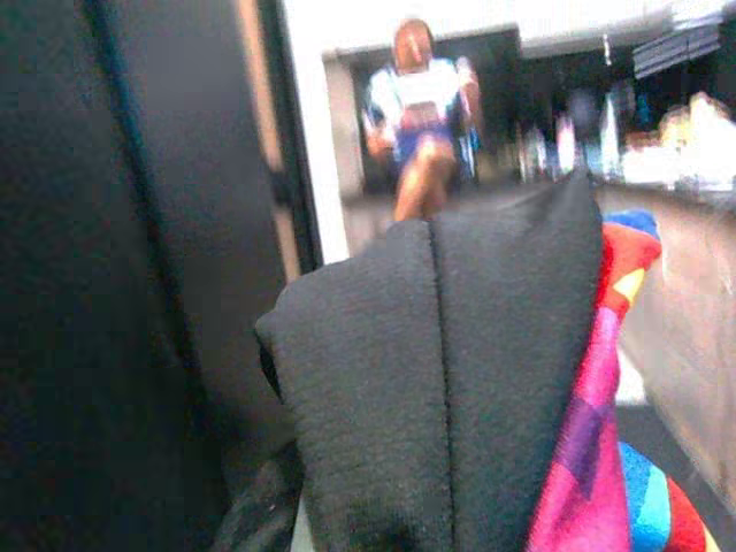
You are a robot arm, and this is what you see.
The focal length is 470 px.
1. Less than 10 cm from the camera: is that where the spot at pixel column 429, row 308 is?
Yes
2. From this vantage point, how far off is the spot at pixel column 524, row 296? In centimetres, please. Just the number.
7.2
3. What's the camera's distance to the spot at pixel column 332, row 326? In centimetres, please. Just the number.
7.1
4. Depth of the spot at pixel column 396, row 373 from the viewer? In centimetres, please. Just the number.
6.7
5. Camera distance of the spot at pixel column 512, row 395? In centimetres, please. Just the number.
6.6
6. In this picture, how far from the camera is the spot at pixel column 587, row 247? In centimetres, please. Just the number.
7.3
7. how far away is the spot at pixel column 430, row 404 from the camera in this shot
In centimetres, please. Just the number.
6.6
